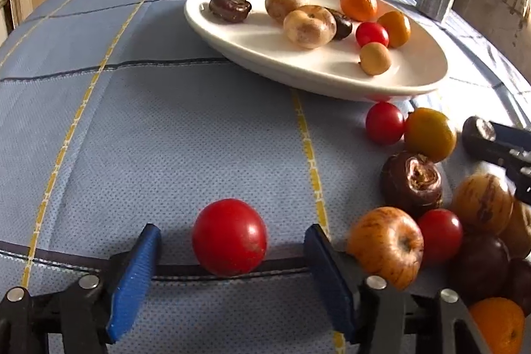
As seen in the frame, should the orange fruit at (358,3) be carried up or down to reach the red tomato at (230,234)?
down
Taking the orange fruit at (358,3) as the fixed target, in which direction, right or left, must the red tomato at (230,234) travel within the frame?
right
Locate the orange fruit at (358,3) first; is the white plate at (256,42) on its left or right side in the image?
left
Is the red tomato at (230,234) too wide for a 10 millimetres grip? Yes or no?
yes
